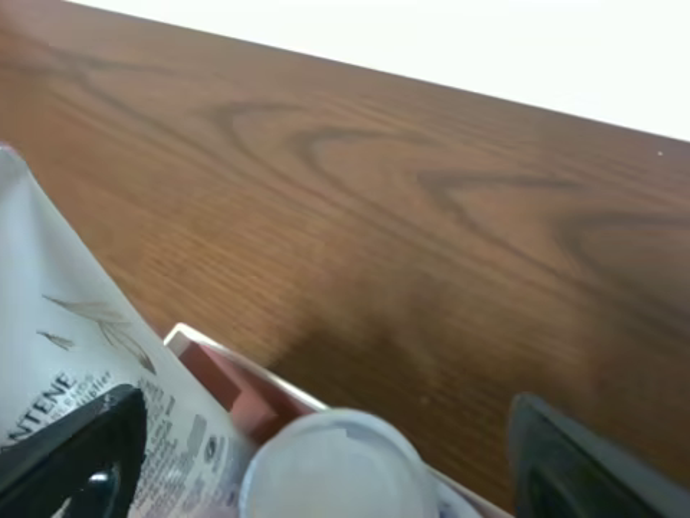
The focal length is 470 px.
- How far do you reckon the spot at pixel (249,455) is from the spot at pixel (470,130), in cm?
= 27.9
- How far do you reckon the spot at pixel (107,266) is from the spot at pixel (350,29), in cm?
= 26.9
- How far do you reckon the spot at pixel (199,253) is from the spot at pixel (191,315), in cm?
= 4.7
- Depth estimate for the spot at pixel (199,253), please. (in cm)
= 32.1
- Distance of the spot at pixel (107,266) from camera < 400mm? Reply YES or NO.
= YES.
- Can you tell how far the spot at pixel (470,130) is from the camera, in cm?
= 35.4
